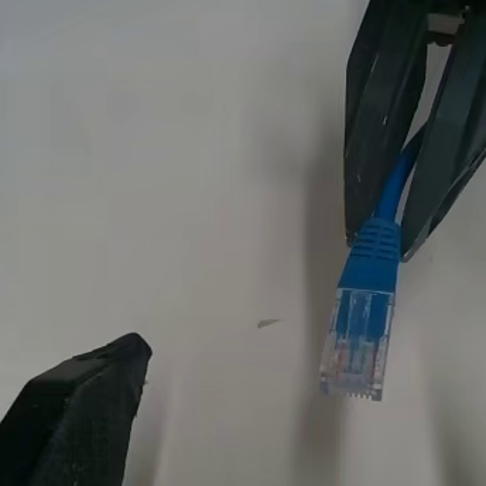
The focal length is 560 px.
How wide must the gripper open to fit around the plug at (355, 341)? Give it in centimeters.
1.1 centimeters
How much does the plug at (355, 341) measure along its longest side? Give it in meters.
0.037 meters
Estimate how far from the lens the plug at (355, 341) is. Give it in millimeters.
108 millimeters
